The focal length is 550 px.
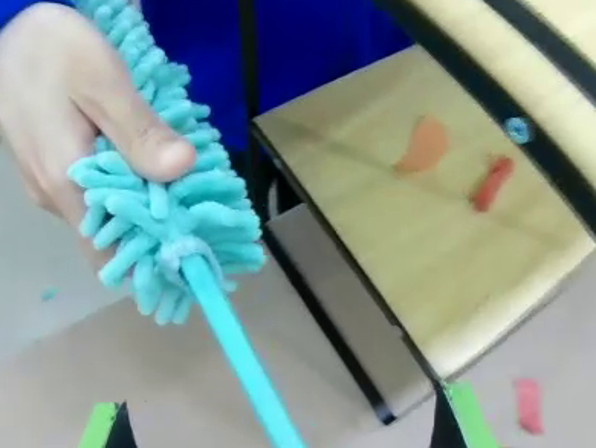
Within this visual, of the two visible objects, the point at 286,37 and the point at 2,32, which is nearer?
the point at 2,32

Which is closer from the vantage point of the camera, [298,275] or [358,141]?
[358,141]

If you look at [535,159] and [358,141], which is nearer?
[535,159]

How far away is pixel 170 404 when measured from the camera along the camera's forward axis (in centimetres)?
42.2

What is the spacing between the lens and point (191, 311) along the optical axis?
18.13 inches

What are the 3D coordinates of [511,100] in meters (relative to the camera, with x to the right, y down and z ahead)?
(0.057, -0.033, 0.139)

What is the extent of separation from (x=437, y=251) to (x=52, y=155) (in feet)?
0.70

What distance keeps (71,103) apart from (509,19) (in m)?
0.17

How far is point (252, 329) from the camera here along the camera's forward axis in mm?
455

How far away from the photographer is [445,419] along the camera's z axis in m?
0.13

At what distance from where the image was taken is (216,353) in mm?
444

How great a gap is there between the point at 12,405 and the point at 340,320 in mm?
292

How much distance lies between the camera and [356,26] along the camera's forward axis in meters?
0.55

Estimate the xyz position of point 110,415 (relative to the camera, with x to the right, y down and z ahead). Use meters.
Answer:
(-0.045, 0.046, 0.123)

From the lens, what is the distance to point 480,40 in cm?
14.7

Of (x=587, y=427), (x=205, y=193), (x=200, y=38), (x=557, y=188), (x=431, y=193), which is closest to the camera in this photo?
(x=557, y=188)

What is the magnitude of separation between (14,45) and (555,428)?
1.554 feet

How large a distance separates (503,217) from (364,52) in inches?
11.87

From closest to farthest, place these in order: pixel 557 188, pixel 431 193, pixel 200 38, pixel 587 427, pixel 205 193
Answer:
1. pixel 557 188
2. pixel 205 193
3. pixel 431 193
4. pixel 587 427
5. pixel 200 38

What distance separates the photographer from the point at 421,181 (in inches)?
13.26

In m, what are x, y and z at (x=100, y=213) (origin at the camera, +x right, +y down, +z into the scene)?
(-0.073, -0.004, 0.197)

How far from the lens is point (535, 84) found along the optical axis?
14.0 cm

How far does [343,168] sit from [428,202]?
0.184 feet
